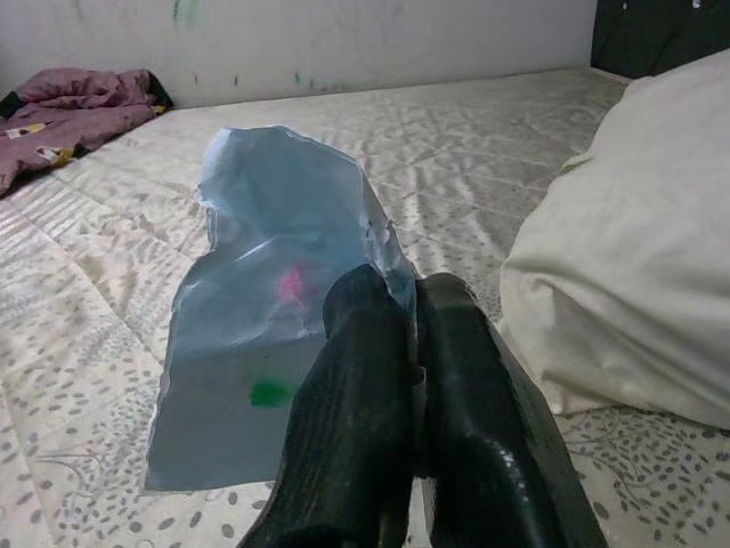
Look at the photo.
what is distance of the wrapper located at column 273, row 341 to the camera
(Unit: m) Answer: 0.114
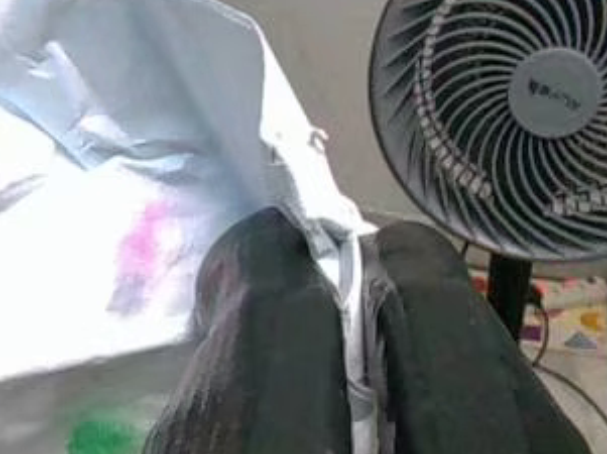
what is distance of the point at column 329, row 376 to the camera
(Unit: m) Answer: 0.065
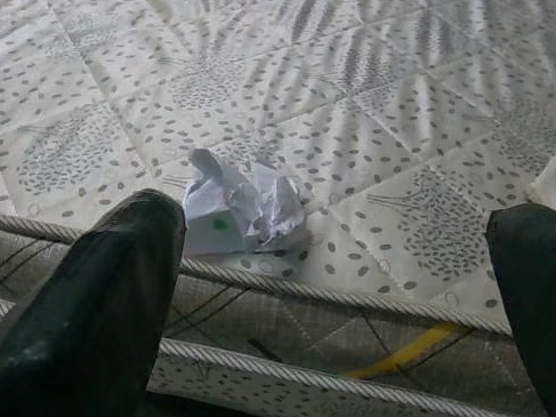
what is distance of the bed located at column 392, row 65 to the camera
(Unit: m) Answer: 0.479
